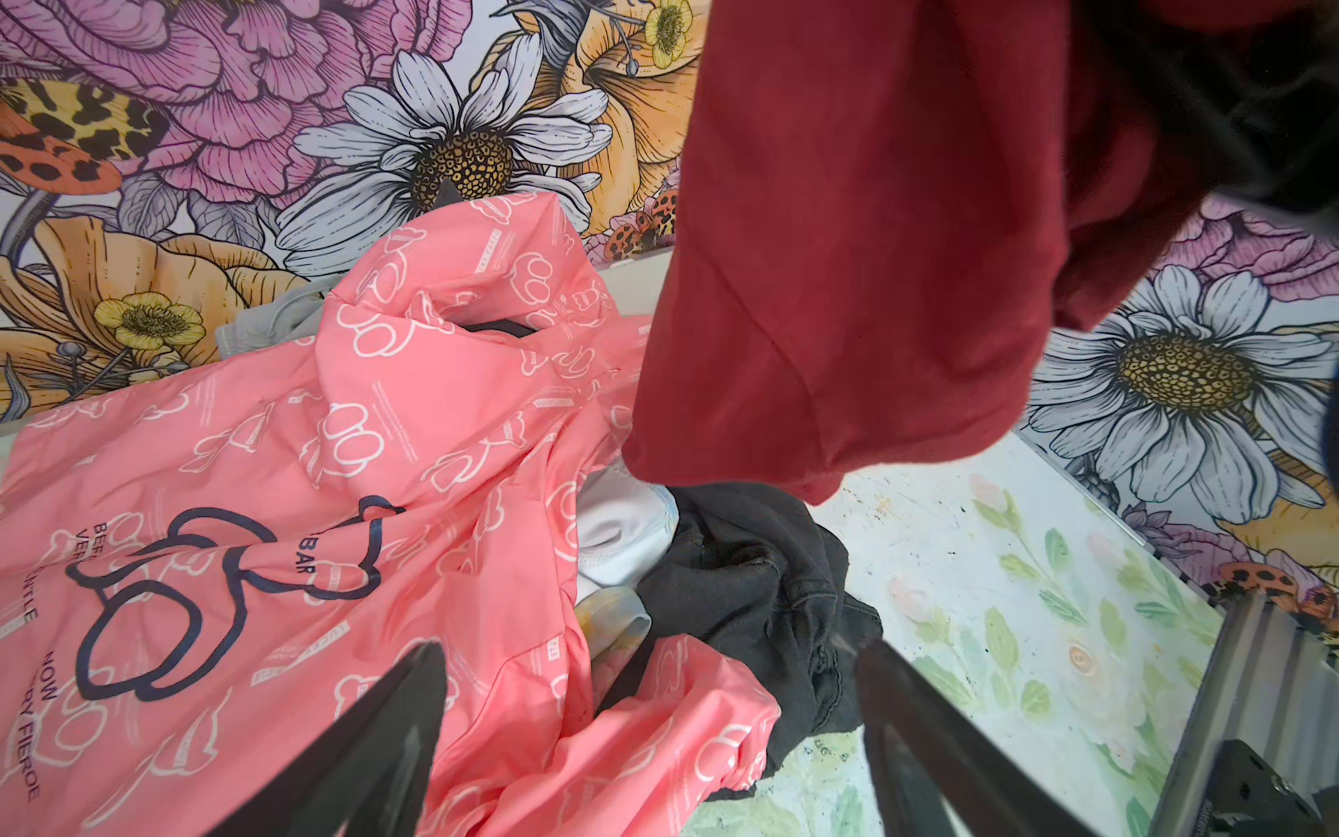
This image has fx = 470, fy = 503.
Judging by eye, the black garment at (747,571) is 319 millimetres from the camera.
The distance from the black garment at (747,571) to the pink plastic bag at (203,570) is 301 millimetres.
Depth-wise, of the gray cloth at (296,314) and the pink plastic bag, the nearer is the pink plastic bag.
